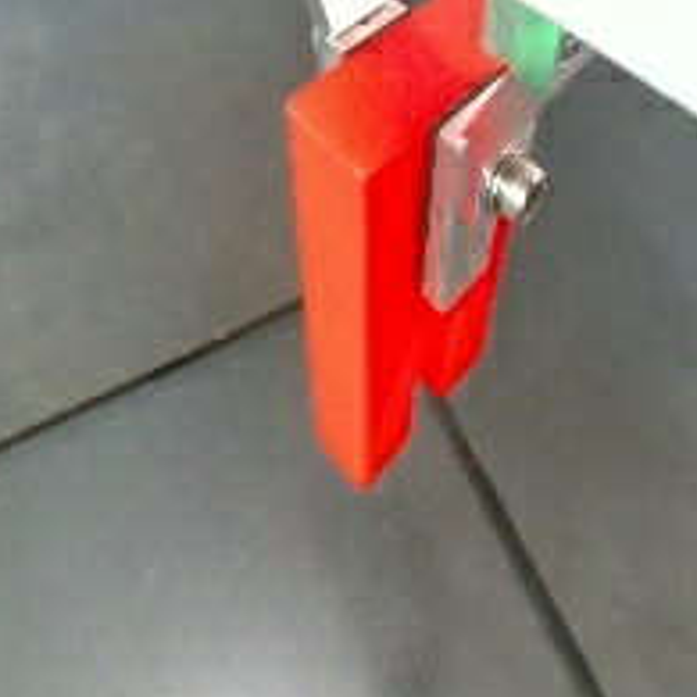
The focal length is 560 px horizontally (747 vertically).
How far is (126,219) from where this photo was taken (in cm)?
32.3

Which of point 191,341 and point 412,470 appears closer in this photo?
point 412,470

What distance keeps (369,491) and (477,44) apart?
21.3cm

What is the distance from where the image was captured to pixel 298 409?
0.332m

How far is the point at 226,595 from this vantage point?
0.285 meters

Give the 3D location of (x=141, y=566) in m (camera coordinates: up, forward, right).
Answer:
(-0.084, 0.292, -0.107)

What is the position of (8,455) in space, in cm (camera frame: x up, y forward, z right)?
(-4.6, 32.3, -19.2)

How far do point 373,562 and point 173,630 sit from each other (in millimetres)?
102

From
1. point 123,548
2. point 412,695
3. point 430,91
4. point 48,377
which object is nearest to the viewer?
point 430,91

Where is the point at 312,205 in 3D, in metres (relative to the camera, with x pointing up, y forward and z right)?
(0.024, 0.126, -0.008)

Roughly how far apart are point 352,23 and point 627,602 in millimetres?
222

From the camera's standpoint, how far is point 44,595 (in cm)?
28.7

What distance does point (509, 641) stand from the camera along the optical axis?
10.63 inches

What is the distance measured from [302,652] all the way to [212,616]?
0.154 feet

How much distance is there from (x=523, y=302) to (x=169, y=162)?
0.208 meters

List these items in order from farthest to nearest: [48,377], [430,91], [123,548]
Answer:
[48,377]
[123,548]
[430,91]

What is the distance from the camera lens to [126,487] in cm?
31.3

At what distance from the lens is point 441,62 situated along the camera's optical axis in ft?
0.406

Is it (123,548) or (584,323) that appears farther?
(123,548)

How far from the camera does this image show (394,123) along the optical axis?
0.115 metres

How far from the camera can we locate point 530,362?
28.9cm

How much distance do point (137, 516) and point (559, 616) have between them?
223mm
